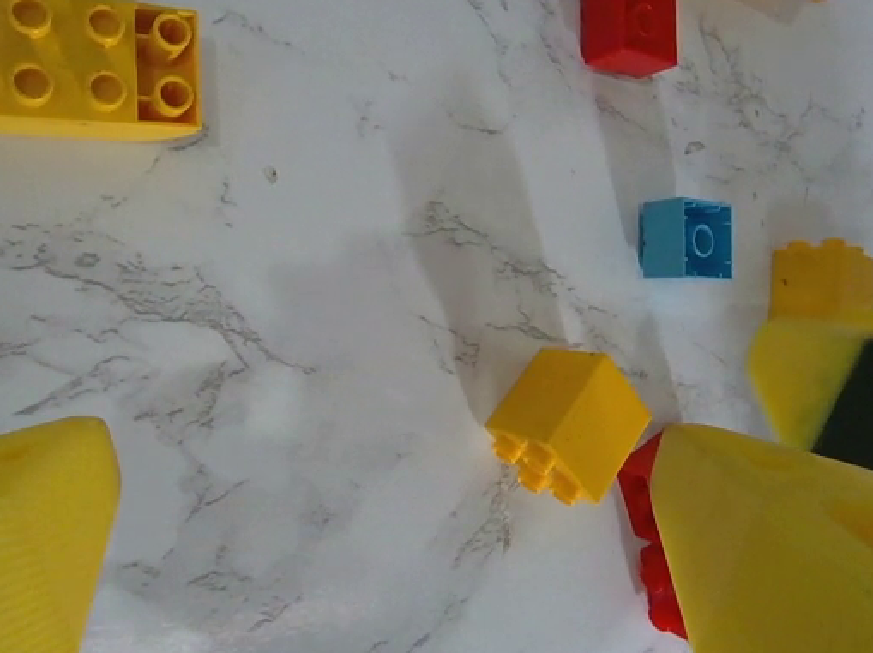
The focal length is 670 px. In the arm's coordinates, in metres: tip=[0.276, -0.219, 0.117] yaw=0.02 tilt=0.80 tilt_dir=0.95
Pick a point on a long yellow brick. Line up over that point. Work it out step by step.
Long yellow brick: pixel (52, 57)
Where the gripper would land: (187, 382)
Error right in the image ≈ -0.039 m
Error up in the image ≈ 0.079 m
Image right, in the arm's axes = (cos(yaw), sin(yaw)) = (cos(0.02), sin(0.02)) = (1.000, 0.020)
Image up, in the arm's axes = (-sin(yaw), cos(yaw)) = (-0.020, 1.000)
Move = error right × image right + error up × image up = -0.039 × (1.000, 0.020) + 0.079 × (-0.020, 1.000) = (-0.041, 0.078) m
New position = tip + move = (0.276, -0.219) + (-0.041, 0.078) = (0.235, -0.141) m
Length of the move = √((-0.041)² + 0.078²) = 0.088 m
Lined up before moving (within 0.02 m)? 0.088 ≥ 0.02, so no
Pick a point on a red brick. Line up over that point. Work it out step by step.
Red brick: pixel (630, 2)
Where the gripper would land: (187, 382)
Error right in the image ≈ 0.157 m
Error up in the image ≈ 0.140 m
Image right, in the arm's axes = (cos(yaw), sin(yaw)) = (cos(0.02), sin(0.02)) = (1.000, 0.020)
Image up, in the arm's axes = (-sin(yaw), cos(yaw)) = (-0.020, 1.000)
Move = error right × image right + error up × image up = 0.157 × (1.000, 0.020) + 0.140 × (-0.020, 1.000) = (0.154, 0.143) m
New position = tip + move = (0.276, -0.219) + (0.154, 0.143) = (0.430, -0.076) m
Length of the move = √(0.154² + 0.143²) = 0.210 m
Lined up before moving (within 0.02 m)? 0.210 ≥ 0.02, so no
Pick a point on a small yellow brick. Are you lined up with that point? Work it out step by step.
Small yellow brick: pixel (570, 425)
Where the gripper would land: (187, 382)
Error right in the image ≈ 0.113 m
Error up in the image ≈ -0.014 m
Image right, in the arm's axes = (cos(yaw), sin(yaw)) = (cos(0.02), sin(0.02)) = (1.000, 0.020)
Image up, in the arm's axes = (-sin(yaw), cos(yaw)) = (-0.020, 1.000)
Move = error right × image right + error up × image up = 0.113 × (1.000, 0.020) + (-0.014) × (-0.020, 1.000) = (0.113, -0.012) m
New position = tip + move = (0.276, -0.219) + (0.113, -0.012) = (0.389, -0.231) m
Length of the move = √(0.113² + (-0.012)²) = 0.114 m
Lined up (within 0.02 m)? 0.114 ≥ 0.02, so no
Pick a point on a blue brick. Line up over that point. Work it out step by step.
Blue brick: pixel (686, 239)
Where the gripper would land: (187, 382)
Error right in the image ≈ 0.189 m
Error up in the image ≈ 0.051 m
Image right, in the arm's axes = (cos(yaw), sin(yaw)) = (cos(0.02), sin(0.02)) = (1.000, 0.020)
Image up, in the arm's axes = (-sin(yaw), cos(yaw)) = (-0.020, 1.000)
Move = error right × image right + error up × image up = 0.189 × (1.000, 0.020) + 0.051 × (-0.020, 1.000) = (0.188, 0.055) m
New position = tip + move = (0.276, -0.219) + (0.188, 0.055) = (0.464, -0.164) m
Length of the move = √(0.188² + 0.055²) = 0.196 m
Lined up before moving (within 0.02 m)? 0.196 ≥ 0.02, so no
